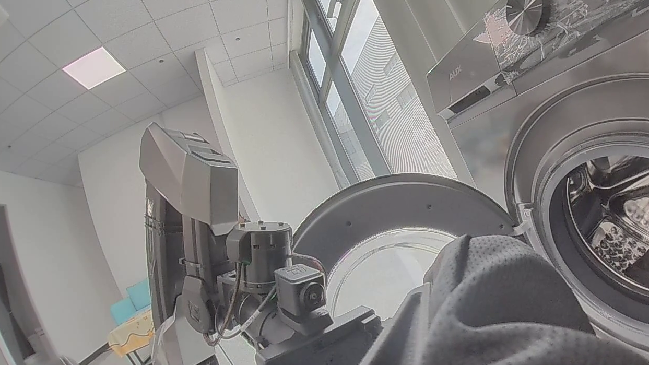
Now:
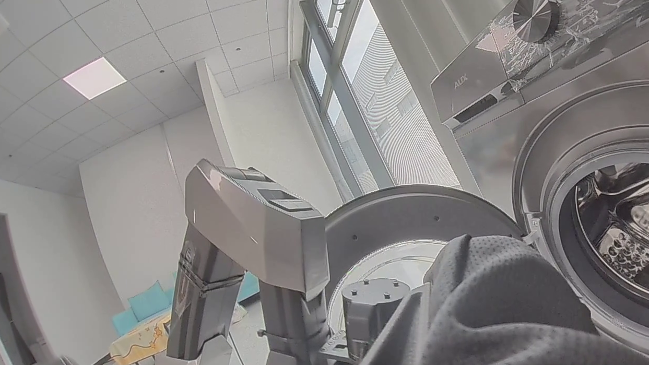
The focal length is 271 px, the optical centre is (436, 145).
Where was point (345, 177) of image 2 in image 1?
[344, 168]
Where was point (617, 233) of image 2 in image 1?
[609, 227]
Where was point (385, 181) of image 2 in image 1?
[382, 172]
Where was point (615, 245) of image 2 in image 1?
[607, 238]
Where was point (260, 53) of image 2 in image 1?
[259, 43]
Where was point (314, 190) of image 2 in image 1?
[313, 182]
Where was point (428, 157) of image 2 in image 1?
[426, 149]
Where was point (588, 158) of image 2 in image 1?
[578, 150]
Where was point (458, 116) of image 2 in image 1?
[453, 107]
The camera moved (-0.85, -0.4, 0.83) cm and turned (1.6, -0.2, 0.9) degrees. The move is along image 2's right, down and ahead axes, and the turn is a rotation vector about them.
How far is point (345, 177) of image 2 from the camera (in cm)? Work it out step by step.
Match in image 1: (344, 168)
Lens distortion: small
Corrected for the turn = (344, 168) rotated by (-1.6, 0.2, -0.9) degrees = (345, 177)
Shift in x = 345 - 345 = 0 px, too small to triangulate
Depth ≈ 362.3 cm
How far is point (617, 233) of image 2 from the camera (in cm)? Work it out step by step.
Match in image 1: (609, 227)
Lens distortion: too large to triangulate
Depth ≈ 58.3 cm
